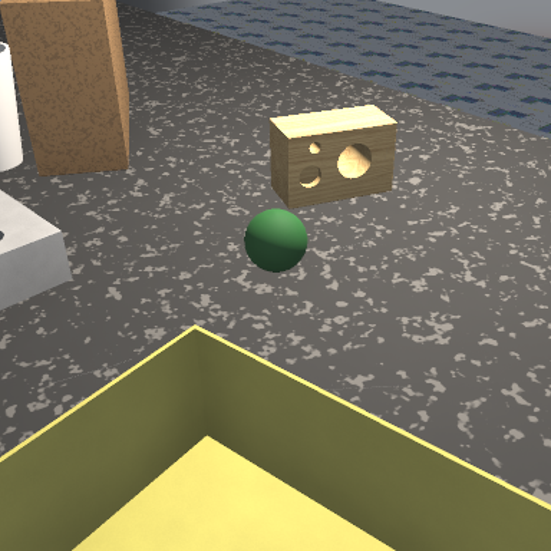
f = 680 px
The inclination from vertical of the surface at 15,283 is 0 deg.
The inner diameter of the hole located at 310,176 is 0.019m.
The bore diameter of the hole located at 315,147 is 0.009m.
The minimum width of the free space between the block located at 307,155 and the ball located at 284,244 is 0.065m.
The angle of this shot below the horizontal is 33 deg.
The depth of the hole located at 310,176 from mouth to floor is 0.006m.
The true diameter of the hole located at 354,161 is 0.030m.
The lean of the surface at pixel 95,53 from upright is 0 deg.
